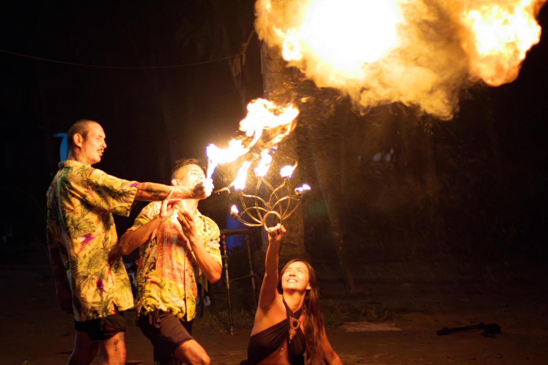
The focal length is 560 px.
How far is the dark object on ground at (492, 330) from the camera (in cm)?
685.2
